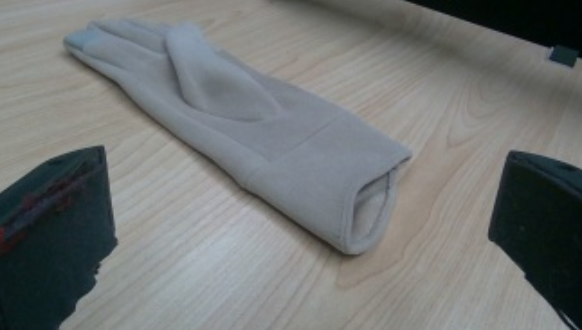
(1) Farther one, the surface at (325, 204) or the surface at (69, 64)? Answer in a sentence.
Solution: The surface at (69, 64) lies farther out.
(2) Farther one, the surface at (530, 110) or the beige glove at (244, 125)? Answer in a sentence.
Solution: The surface at (530, 110) lies farther out.
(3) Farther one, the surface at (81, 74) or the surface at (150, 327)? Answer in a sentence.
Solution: The surface at (81, 74) lies farther out.
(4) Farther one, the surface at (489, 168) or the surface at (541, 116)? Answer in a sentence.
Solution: The surface at (541, 116) lies farther out.
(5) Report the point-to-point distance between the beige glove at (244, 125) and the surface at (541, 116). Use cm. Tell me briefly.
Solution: Looks like 21 centimetres.
